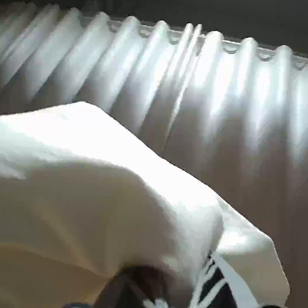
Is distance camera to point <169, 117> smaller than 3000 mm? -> Yes.
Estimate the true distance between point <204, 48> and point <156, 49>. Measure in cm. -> 31.4 cm.
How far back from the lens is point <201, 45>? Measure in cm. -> 189.1 cm.
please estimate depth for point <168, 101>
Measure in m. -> 1.572 m.
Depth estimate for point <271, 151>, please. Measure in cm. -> 142.9 cm.
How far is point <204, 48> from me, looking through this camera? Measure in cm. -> 184.8 cm.
